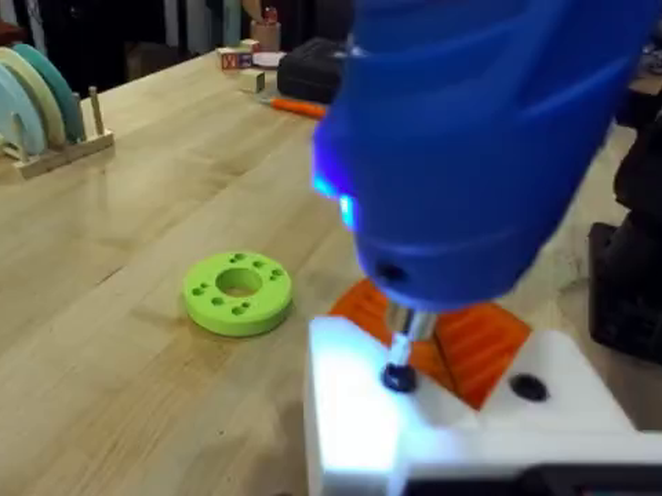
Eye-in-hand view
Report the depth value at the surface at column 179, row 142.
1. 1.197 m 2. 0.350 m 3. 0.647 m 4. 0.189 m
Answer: 3
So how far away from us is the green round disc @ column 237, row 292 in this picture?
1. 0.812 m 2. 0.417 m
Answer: 2
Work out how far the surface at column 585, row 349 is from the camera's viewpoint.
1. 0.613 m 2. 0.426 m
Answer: 2
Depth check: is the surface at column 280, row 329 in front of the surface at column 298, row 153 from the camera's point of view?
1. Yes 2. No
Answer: 1
